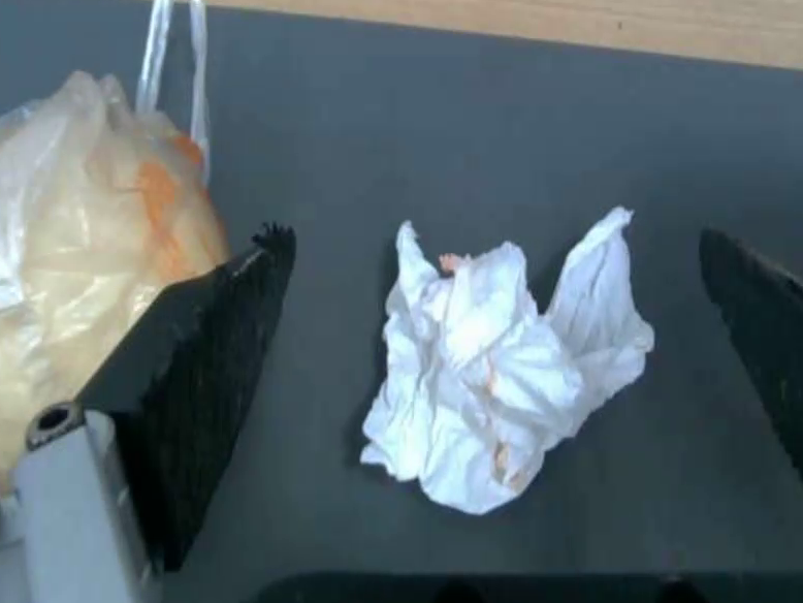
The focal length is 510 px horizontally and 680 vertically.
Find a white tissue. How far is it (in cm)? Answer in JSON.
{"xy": [495, 380], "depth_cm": 14.5}
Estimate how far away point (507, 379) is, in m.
0.14
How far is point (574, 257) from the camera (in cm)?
16.9
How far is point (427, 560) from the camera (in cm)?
13.8
